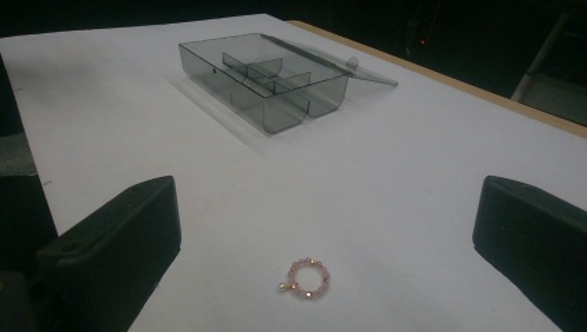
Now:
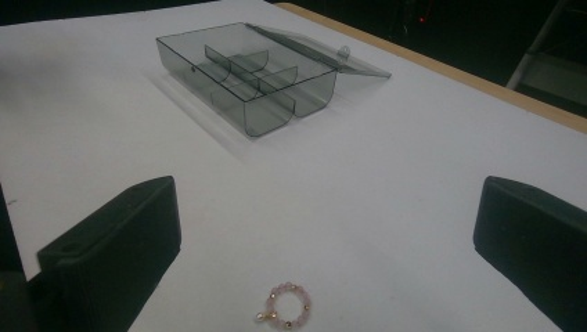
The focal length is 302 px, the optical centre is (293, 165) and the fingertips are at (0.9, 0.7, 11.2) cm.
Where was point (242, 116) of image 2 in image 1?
[261, 113]
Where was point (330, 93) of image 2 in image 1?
[341, 97]
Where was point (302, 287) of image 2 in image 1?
[321, 263]
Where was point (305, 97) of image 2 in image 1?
[318, 99]
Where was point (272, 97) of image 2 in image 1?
[287, 98]
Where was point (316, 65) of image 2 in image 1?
[328, 70]
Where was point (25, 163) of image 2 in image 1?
[57, 151]
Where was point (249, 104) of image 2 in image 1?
[268, 101]
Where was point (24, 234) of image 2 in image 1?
[58, 211]
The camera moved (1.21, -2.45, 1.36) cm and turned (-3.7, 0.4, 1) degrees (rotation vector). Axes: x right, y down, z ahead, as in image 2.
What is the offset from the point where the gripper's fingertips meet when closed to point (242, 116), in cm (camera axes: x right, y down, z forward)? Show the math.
Match in image 1: (261, 113)
Lens distortion: small
Corrected for the turn = (261, 113) rotated by (3.7, -0.4, -1) degrees = (257, 93)
Shift in y = 93 - 116 = -23 px
Pixels from centre = 93 - 165 = -72 px
Depth = (focal length * move down - pixels from centre * move ahead) / shift = (302 * (-2.45) - (-72) * 1.36) / (-23) = (-739.9 - (-97.92)) / (-23) = -641.98 / (-23) = 27.9 cm
Right of the camera = (x - centre x) * depth / focal length = (242 - 293) * 27.9 / 302 = -4.7 cm
Down from the camera = (y - centre y) * depth / focal length = (116 - 165) * 27.9 / 302 = -4.5 cm
Offset = (right, down, depth) - fingertips = (-4.7, -4.5, 27.9) - (0.9, 0.7, 11.2) = (-5.6, -5.2, 16.7) cm
Between the fingers? no
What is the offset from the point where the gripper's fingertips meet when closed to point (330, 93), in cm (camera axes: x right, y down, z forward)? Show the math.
Match in image 1: (341, 97)
Lens distortion: small
Corrected for the turn = (341, 97) rotated by (3.7, -0.4, -1) degrees = (338, 75)
Shift in y = 75 - 93 = -18 px
Pixels from centre = 75 - 165 = -90 px
Depth = (focal length * move down - pixels from centre * move ahead) / shift = (302 * (-2.45) - (-90) * 1.36) / (-18) = (-739.9 - (-122.4)) / (-18) = -617.5 / (-18) = 34.3 cm
Right of the camera = (x - centre x) * depth / focal length = (330 - 293) * 34.3 / 302 = 4.2 cm
Down from the camera = (y - centre y) * depth / focal length = (93 - 165) * 34.3 / 302 = -8.2 cm
Offset = (right, down, depth) - fingertips = (4.2, -8.2, 34.3) - (0.9, 0.7, 11.2) = (3.3, -8.9, 23.1) cm
Between the fingers? no
